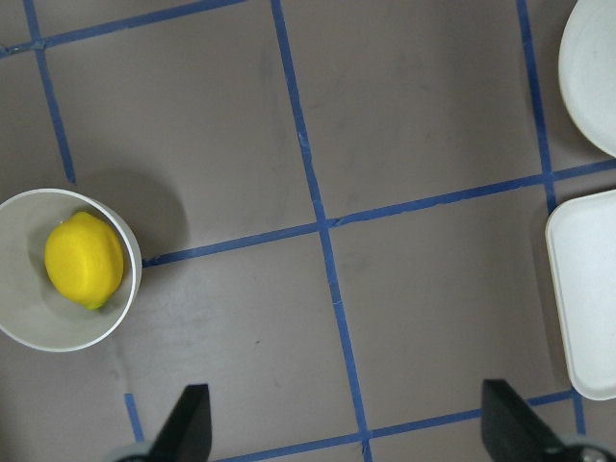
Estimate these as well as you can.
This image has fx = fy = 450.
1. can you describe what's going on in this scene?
a grey surface crossed by blue lines in a grid has a few white dishes on it. the one on the left holds a yellow object, and two others are partly cut off at the right edge. dark gripper parts show at the bottom of the view.
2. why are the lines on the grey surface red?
they aren't red, they're blue.
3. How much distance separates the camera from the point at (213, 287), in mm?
That's 479 mm.
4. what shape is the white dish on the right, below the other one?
it looks like a rectangle with rounded corners, though part of it is cut off.
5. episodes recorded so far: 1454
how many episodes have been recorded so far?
1454 episodes
